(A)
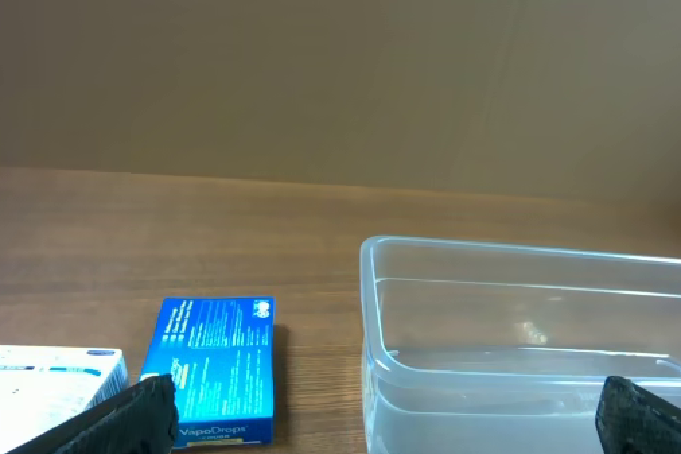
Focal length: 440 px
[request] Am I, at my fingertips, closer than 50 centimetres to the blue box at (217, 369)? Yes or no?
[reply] Yes
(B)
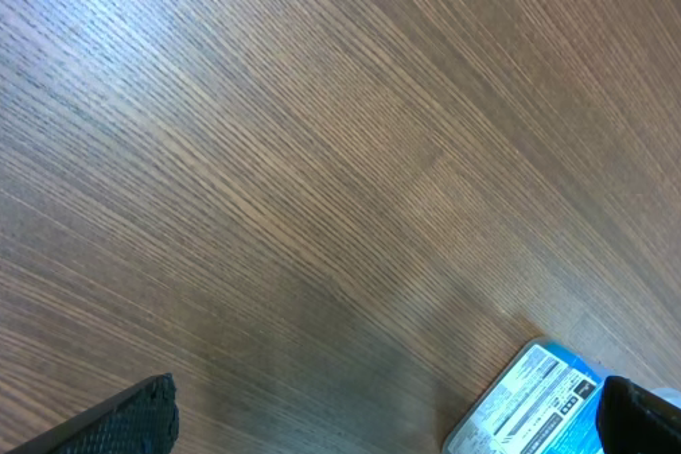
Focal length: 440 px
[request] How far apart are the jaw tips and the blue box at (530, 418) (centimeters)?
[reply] 20
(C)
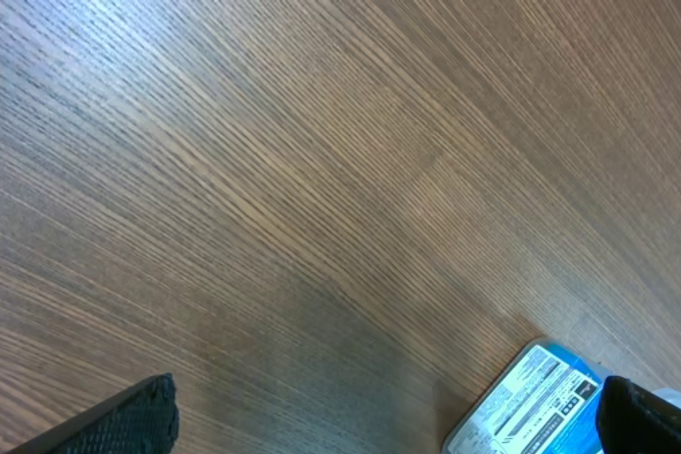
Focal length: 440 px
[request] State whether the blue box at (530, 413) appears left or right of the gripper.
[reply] right
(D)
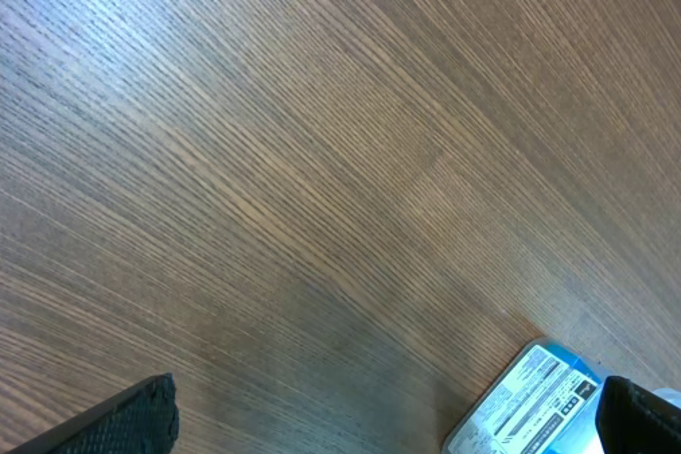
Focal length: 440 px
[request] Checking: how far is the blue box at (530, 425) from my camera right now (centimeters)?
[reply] 26
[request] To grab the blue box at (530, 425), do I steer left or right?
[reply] right
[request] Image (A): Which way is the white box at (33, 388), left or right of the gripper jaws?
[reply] left
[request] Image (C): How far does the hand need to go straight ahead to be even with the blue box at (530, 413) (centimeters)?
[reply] 12
